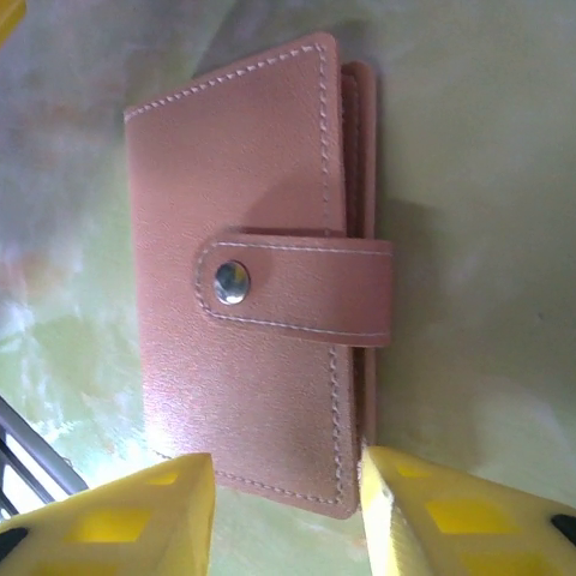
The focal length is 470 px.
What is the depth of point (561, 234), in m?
0.09
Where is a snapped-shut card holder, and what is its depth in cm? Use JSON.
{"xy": [265, 273], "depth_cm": 10.2}
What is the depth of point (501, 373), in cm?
9.4
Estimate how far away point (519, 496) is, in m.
0.07
